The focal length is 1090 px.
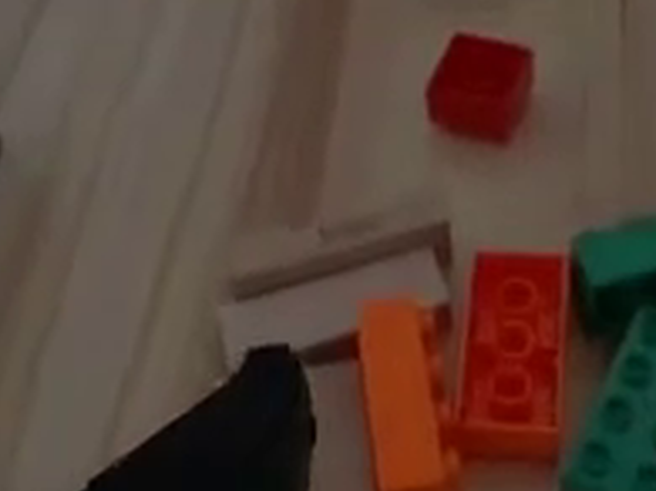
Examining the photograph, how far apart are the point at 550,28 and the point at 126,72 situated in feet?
0.587

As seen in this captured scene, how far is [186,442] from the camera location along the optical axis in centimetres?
8.4

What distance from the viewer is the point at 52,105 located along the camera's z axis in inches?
18.16

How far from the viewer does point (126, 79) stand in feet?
1.522

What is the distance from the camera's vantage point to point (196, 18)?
480 millimetres

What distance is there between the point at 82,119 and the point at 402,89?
13.2cm

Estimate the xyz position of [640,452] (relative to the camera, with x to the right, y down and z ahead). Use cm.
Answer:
(9.1, 6.0, 31.2)

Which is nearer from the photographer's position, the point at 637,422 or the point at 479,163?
the point at 637,422

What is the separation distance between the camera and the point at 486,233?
39.0 cm

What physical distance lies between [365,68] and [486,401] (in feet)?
0.552

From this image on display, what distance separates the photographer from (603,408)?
0.322 meters

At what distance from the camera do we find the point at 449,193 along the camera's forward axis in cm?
40.3

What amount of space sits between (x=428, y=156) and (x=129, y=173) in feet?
0.386

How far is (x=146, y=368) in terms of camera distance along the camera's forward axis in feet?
1.246

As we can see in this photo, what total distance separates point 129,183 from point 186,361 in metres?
0.086

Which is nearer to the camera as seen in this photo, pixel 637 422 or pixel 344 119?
pixel 637 422

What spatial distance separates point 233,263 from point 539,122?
13.3 centimetres

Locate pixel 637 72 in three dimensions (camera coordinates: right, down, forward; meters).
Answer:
(0.123, -0.069, 0.422)

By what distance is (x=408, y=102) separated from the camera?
0.432m

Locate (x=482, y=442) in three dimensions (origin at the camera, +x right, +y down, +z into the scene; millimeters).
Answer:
(47, 59, 327)

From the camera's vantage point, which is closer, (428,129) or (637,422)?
(637,422)
